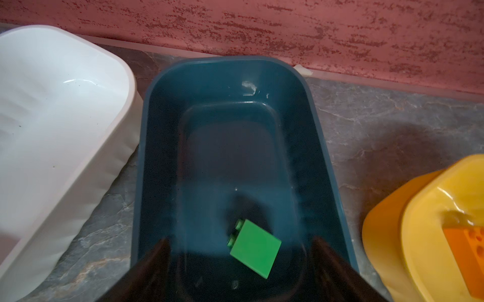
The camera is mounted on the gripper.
would the gripper's fingertips end up beyond the small green plastic brick at [256, 247] after going 30 mm forward? Return JSON. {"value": false}
Consider the yellow tub at [439, 200]. Is the small green plastic brick at [256, 247] to its right or its left in the image? Return JSON. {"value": "left"}
If the small green plastic brick at [256, 247] is your reference, is the yellow tub at [439, 200] up or down in this image? Return JSON. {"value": "up"}
